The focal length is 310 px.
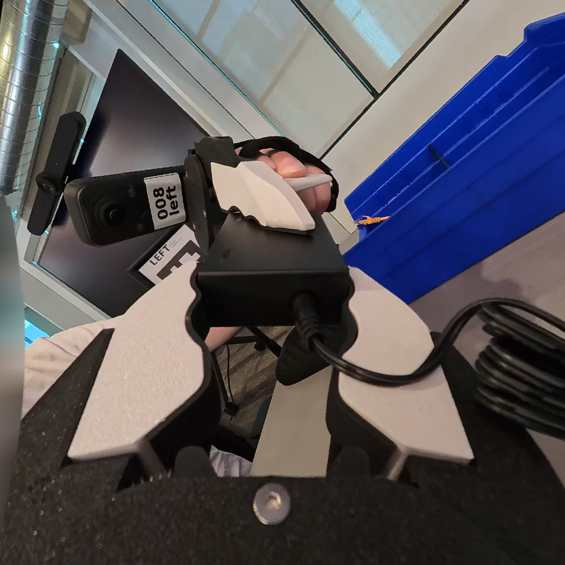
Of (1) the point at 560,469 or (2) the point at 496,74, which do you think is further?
(2) the point at 496,74

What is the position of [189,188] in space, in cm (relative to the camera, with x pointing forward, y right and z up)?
(23.5, -7.3, 7.2)

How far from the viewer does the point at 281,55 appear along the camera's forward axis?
2.47 metres

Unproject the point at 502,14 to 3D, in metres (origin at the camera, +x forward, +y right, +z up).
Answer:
(2.042, 1.390, 1.701)

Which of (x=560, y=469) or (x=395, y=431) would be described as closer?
(x=395, y=431)

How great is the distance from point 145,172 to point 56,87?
12.073ft

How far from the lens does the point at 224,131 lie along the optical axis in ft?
8.18

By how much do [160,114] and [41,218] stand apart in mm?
1092

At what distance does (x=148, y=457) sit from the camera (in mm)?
59

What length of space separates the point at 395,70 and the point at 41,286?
4.29m

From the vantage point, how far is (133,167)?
1.72 m

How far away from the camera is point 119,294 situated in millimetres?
2212

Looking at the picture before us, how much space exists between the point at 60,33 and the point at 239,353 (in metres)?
2.99

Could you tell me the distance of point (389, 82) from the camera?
2.37 m

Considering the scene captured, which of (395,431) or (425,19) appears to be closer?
(395,431)

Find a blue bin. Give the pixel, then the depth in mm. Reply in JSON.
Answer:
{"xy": [502, 171], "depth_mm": 262}

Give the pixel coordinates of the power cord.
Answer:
(383, 379)

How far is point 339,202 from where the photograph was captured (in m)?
2.93

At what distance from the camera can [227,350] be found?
359.7 centimetres
